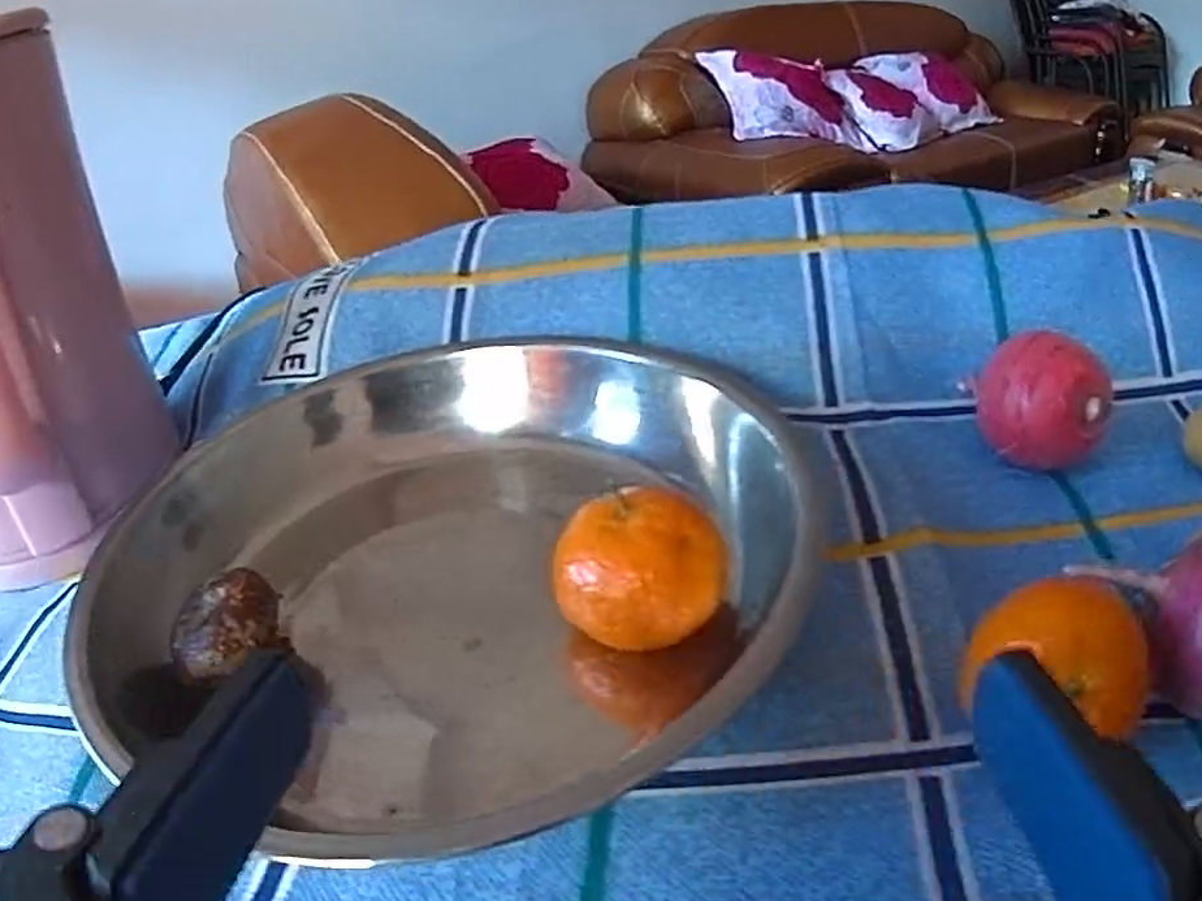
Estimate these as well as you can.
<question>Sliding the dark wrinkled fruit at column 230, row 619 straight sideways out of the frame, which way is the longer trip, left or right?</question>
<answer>right</answer>
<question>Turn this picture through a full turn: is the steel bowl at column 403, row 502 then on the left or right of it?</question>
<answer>left</answer>
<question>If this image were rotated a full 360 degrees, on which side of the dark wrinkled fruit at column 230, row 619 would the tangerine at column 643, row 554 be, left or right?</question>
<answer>right</answer>
